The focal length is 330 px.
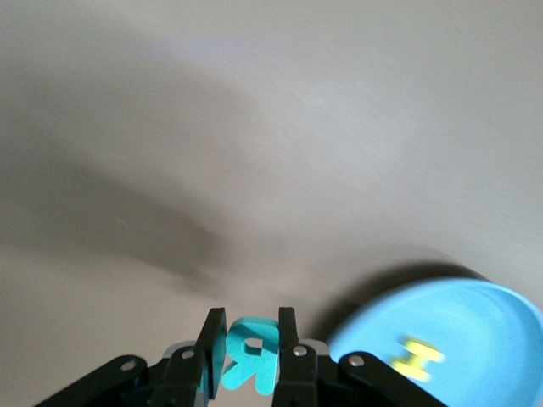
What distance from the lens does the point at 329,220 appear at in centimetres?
22.0

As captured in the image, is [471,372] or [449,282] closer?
[449,282]

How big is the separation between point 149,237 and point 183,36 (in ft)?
0.39

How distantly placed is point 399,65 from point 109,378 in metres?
0.21

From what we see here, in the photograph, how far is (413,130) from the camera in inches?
8.27

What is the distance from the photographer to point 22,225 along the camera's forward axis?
193 mm

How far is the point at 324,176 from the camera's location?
21.1 cm

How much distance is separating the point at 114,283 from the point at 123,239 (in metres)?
0.03

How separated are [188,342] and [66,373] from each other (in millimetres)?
160

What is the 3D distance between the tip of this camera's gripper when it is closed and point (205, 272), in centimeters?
6.6

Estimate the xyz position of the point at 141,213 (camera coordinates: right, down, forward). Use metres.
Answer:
(-0.081, 0.005, 0.201)

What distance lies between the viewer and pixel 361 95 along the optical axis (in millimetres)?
199

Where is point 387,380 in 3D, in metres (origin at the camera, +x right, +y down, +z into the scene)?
(0.035, 0.053, 0.099)

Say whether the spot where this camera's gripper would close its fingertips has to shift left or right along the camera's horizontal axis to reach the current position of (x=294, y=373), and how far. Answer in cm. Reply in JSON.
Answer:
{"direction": "right", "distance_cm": 1.8}

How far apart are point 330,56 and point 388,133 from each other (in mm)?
60

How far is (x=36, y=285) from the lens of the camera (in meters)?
0.20

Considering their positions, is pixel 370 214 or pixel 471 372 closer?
pixel 370 214

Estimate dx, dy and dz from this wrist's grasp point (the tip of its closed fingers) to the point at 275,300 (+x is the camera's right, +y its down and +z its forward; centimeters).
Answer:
(1.2, 0.8, 6.8)

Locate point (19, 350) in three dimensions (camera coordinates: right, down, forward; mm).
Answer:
(-168, 97, 216)

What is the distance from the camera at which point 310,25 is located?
0.18 m

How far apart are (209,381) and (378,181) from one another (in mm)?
156

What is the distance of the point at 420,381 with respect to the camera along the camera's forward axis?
26.7 cm

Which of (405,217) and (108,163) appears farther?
(405,217)

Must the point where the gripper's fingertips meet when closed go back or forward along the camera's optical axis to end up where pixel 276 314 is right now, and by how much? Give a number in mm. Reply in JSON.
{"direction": "forward", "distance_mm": 71}

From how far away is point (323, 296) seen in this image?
0.775 ft

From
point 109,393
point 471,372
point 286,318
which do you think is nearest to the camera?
point 109,393

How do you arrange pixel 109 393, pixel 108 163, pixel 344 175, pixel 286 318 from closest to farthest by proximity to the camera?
pixel 109 393, pixel 286 318, pixel 108 163, pixel 344 175
